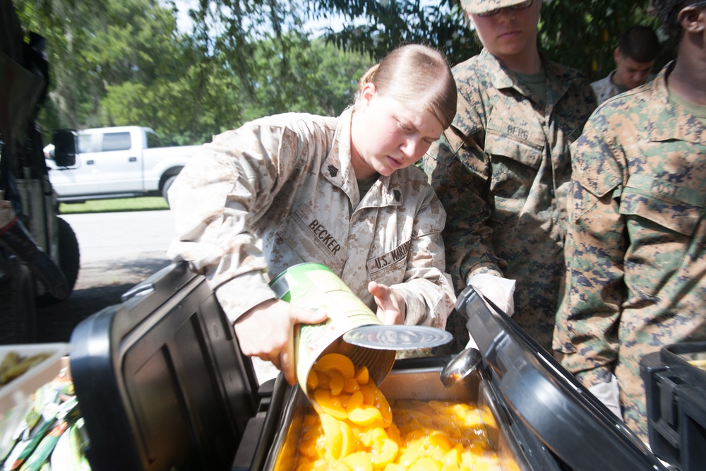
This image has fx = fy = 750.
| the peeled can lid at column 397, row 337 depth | 99.4 cm |
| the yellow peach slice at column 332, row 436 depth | 104.7 cm |
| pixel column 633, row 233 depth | 141.7 cm |
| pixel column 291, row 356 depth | 105.8 cm |
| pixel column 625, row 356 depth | 144.4 cm |
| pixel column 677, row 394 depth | 103.8 cm |
